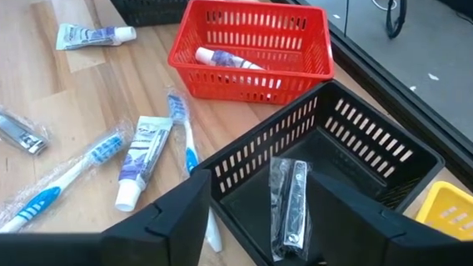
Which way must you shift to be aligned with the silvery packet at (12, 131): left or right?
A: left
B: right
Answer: A
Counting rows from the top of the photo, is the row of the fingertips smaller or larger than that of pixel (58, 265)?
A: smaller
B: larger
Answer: A
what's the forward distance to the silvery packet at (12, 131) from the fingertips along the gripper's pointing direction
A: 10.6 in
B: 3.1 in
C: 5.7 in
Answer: C
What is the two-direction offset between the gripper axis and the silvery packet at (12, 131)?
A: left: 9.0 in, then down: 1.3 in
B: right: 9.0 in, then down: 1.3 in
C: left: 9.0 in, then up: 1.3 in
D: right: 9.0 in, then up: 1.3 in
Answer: A
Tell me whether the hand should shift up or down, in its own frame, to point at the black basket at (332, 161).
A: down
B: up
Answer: A
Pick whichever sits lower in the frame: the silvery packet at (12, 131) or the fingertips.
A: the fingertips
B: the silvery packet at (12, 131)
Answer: A
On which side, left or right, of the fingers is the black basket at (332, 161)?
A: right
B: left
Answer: A
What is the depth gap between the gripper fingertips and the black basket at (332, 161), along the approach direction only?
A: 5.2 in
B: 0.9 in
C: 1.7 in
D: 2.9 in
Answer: A
